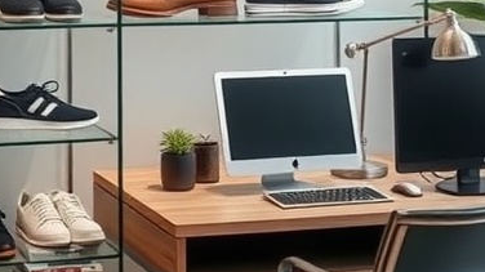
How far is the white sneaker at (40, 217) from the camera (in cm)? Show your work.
Opposite edges: (43, 193), (43, 248)
Physical span across the line of sight ~ 13.2 cm
Apparent span = 248 - 193 = 55 px
Focal length ~ 1370 px
Distance = focal length * physical span / apparent span = 1370 * 13.2 / 55 = 328.8 cm
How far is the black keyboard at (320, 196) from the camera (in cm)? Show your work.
Opposite edges: (266, 200), (385, 194)
Physical span across the line of sight ~ 28.2 cm
Apparent span = sqrt((385 - 266)**2 + (200 - 194)**2) = 119 px
Distance = focal length * physical span / apparent span = 1370 * 28.2 / 119 = 324.7 cm
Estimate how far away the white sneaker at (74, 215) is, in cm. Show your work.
Opposite edges: (65, 191), (91, 246)
Physical span across the line of sight ~ 14.6 cm
Apparent span = sqrt((91 - 65)**2 + (246 - 191)**2) = 61 px
Distance = focal length * physical span / apparent span = 1370 * 14.6 / 61 = 327.9 cm
